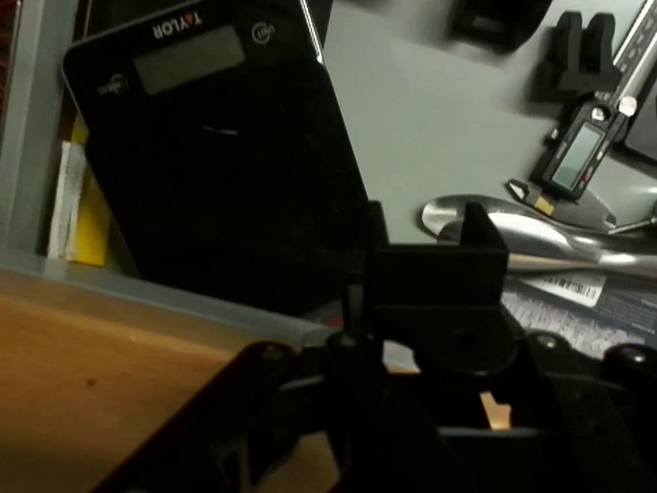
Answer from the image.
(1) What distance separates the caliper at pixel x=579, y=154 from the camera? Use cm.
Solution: about 30.9 centimeters
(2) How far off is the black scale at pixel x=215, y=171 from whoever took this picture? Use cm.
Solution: about 30.4 centimeters
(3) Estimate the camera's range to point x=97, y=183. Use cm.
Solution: about 30.7 centimeters
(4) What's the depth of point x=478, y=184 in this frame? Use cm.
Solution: about 32.8 centimeters
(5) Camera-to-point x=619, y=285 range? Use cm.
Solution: about 30.0 centimeters
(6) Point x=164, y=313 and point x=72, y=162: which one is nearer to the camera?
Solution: point x=164, y=313
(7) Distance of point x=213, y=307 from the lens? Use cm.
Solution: about 25.7 centimeters
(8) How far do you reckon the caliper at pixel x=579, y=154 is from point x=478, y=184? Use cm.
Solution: about 6.1 centimeters
